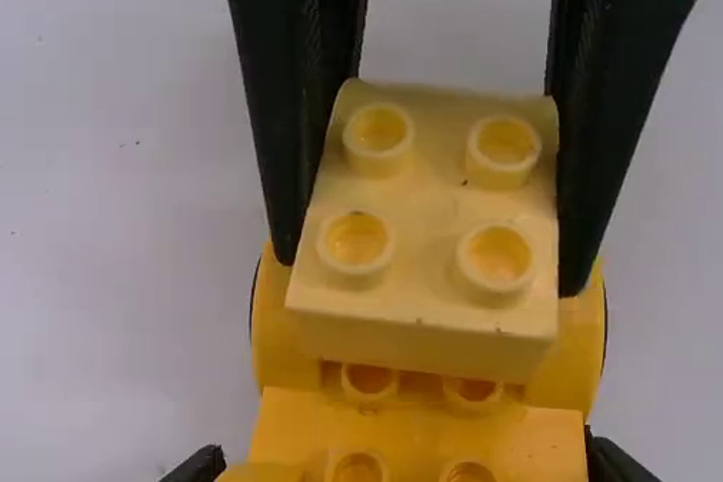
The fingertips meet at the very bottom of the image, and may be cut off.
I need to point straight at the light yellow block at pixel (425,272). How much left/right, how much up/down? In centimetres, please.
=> right: 0.3 / up: 4.1
